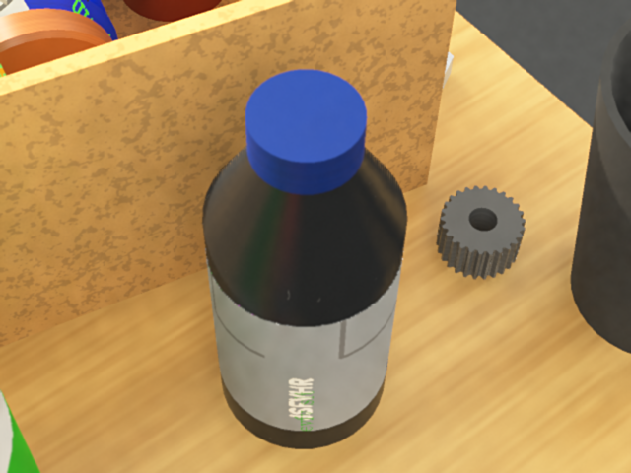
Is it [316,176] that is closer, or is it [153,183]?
[316,176]

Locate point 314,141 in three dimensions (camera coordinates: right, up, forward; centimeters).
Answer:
(0.0, 2.3, 27.1)

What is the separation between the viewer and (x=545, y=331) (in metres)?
0.400

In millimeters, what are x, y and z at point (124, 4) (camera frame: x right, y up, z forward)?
(-83, 101, 486)

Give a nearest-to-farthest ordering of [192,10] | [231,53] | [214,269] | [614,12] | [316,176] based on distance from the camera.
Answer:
[316,176], [214,269], [231,53], [192,10], [614,12]

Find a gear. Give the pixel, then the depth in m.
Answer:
(480, 232), 0.404 m

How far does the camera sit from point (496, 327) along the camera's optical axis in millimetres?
401

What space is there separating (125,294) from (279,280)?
4.94 inches

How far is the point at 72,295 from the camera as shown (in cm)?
38.9

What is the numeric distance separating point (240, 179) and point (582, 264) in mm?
147

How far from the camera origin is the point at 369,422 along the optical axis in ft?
1.245

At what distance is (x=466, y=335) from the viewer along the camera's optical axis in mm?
399

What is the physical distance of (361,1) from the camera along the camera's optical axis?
33.7 cm

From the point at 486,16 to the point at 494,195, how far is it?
1.322 metres

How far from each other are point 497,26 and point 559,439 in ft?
4.471

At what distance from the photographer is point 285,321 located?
30.4cm

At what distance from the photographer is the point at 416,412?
1.252ft

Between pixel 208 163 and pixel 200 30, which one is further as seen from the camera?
pixel 208 163
